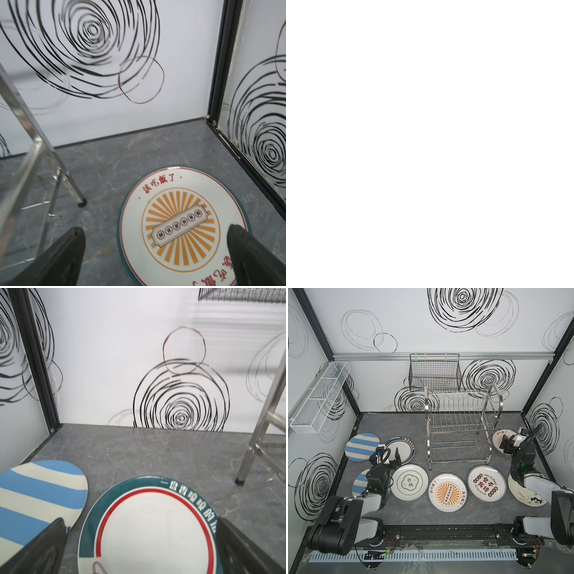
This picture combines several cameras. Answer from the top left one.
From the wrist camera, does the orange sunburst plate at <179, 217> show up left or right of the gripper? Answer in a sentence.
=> In this image, the orange sunburst plate at <179, 217> sits on the gripper's right.
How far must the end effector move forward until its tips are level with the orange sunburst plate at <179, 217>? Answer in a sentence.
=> Along the gripper's pointing direction, the orange sunburst plate at <179, 217> lies ahead of the fingertips by 122 millimetres.
